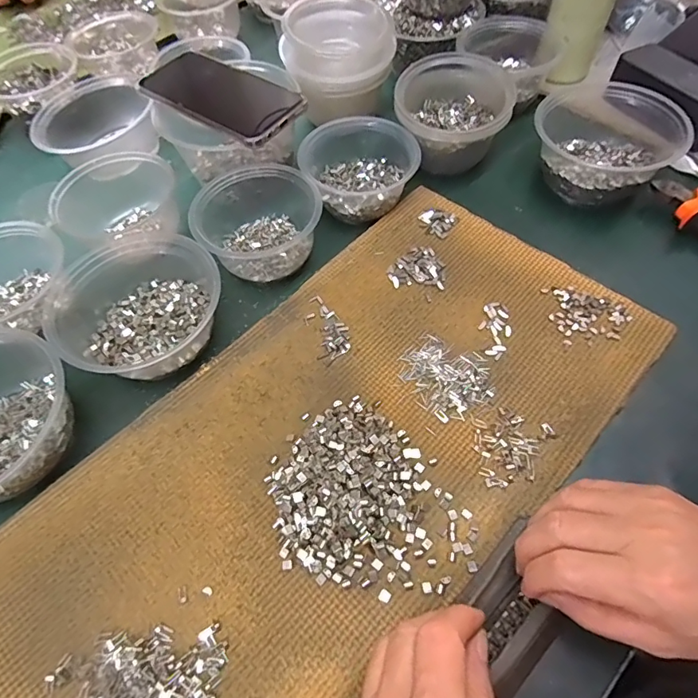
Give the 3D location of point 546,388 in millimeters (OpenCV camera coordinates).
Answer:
(153, 31, 361)

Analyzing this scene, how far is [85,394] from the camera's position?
372 mm

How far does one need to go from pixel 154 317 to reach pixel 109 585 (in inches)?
8.12

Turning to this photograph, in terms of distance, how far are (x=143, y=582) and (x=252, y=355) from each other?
18.0cm

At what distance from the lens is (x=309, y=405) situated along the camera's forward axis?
1.197 feet

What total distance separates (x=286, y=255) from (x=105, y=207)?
216 mm

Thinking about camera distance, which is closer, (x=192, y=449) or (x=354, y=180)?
(x=192, y=449)

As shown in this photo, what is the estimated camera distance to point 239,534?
0.317m

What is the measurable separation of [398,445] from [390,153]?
0.308 m

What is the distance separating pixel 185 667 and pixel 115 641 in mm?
47

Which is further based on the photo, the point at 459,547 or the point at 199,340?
the point at 199,340

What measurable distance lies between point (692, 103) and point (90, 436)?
627mm

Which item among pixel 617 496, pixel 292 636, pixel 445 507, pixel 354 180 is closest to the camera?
pixel 617 496

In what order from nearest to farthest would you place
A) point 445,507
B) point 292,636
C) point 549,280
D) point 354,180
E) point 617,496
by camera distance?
point 617,496, point 292,636, point 445,507, point 549,280, point 354,180

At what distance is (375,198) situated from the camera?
451 mm

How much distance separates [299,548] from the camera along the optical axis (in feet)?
0.996

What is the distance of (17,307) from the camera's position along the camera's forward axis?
1.376 feet

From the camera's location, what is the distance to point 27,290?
433 mm

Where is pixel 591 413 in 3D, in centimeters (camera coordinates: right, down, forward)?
(18.0, 4.8, 34.7)

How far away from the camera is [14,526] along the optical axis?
32.7 centimetres

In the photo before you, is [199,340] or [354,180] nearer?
[199,340]

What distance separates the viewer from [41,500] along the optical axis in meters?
0.337

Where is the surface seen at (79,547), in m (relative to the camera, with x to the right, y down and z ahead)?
(-0.184, 0.135, 0.318)
